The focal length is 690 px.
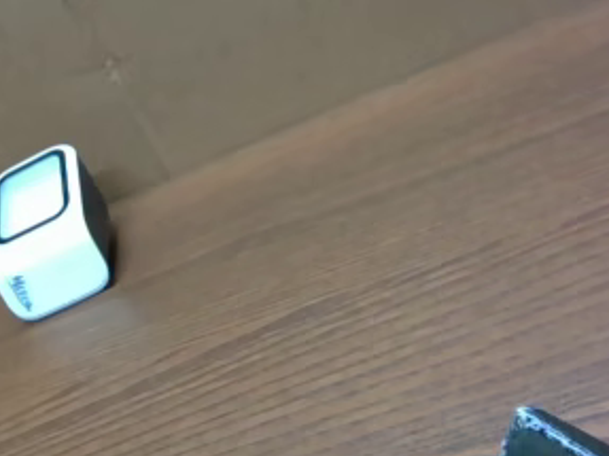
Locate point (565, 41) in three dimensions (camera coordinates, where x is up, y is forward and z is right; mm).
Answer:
(142, 562, 193)

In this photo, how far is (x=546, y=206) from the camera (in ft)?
1.361

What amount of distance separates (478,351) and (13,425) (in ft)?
0.958

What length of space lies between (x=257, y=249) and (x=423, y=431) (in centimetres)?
20.6

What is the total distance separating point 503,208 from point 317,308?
0.400ft

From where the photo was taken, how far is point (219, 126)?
64.0 centimetres

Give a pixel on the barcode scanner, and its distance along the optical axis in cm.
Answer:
(49,232), 50.9 cm

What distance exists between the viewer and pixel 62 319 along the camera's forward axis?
20.47 inches

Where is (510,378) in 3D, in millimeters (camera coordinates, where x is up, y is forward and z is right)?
(-65, 327, 87)

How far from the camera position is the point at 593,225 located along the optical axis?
15.29 inches

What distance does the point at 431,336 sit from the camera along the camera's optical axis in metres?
0.365

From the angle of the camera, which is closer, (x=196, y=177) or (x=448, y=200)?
(x=448, y=200)

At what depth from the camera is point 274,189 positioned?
557 mm

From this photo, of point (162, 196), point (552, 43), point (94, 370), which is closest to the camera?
point (94, 370)

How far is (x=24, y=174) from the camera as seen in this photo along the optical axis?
0.563 metres

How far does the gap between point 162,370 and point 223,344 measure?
42 mm

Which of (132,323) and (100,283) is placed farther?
(100,283)

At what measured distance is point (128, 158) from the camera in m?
0.651
